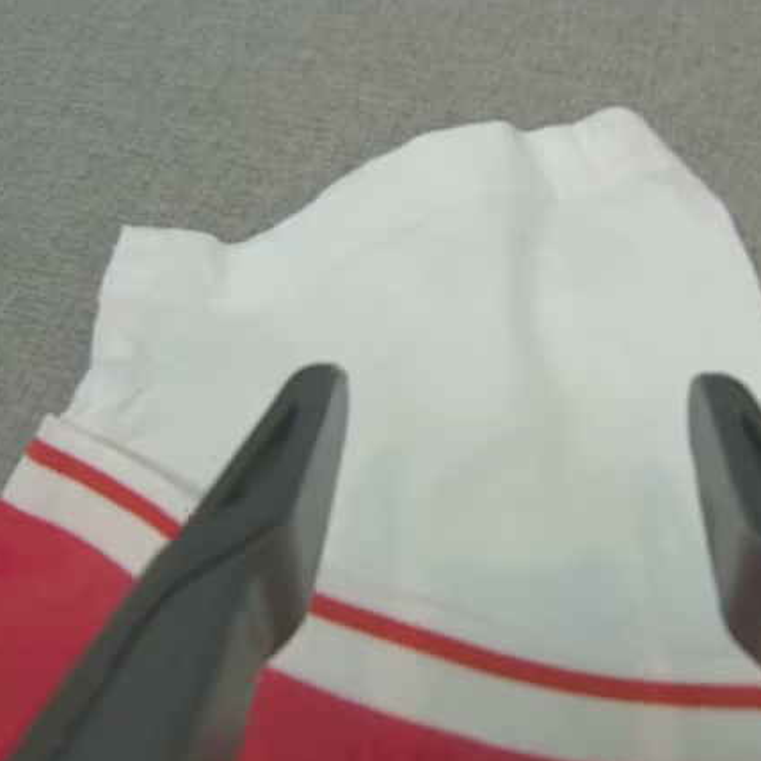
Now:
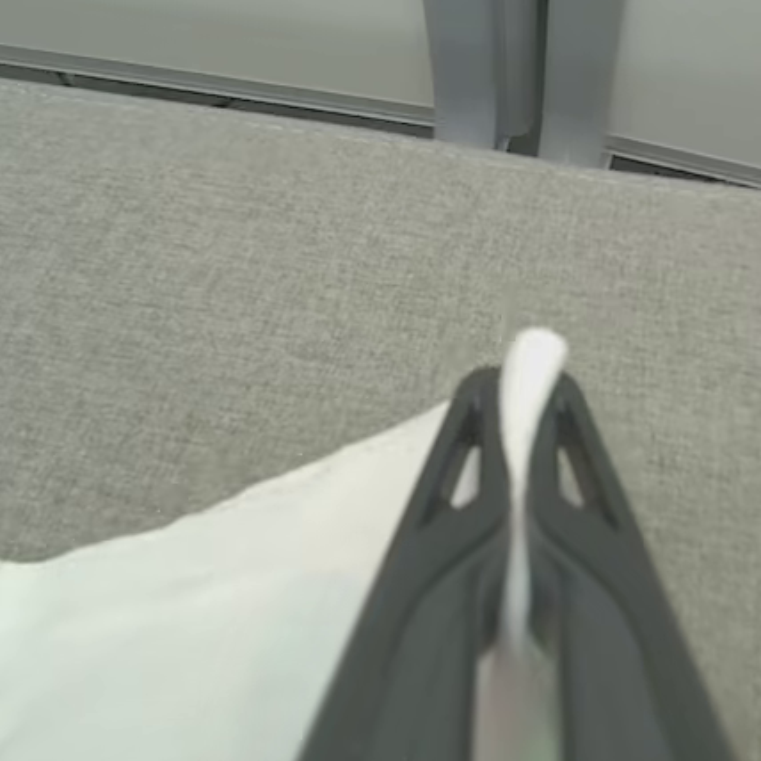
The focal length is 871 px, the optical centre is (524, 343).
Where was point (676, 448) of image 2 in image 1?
out of view
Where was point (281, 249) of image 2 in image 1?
out of view
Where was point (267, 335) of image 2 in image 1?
[508, 55]
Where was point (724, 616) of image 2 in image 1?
out of view
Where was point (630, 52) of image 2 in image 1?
out of view
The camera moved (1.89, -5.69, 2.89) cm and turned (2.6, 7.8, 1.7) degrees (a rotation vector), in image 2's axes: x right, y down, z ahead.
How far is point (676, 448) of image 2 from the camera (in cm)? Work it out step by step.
In image 1: out of view, so can't triangulate
Depth ≈ 16.6 cm
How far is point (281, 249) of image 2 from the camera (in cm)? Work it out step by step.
In image 1: out of view, so can't triangulate
Depth ≈ 19.2 cm
